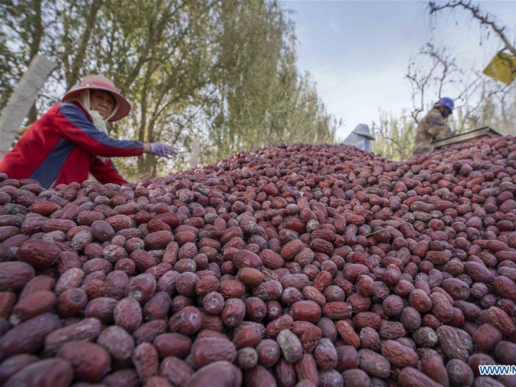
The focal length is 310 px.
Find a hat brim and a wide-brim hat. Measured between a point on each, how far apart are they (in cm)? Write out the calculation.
Hat brim: pixel (117, 97), depth ≈ 174.1 cm
Wide-brim hat: pixel (101, 86), depth ≈ 162.2 cm
Offset across the image ≈ 2.7 cm
Depth offset = 174.1 - 162.2 = 11.9 cm
Straight-line distance = √(offset across the image² + depth offset²) = √(2.7² + 11.9²) = 12.2 cm
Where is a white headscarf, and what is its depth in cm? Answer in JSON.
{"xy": [94, 113], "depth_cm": 164.4}
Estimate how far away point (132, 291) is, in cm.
78.1
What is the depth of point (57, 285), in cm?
74.5
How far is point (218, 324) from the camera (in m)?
0.784
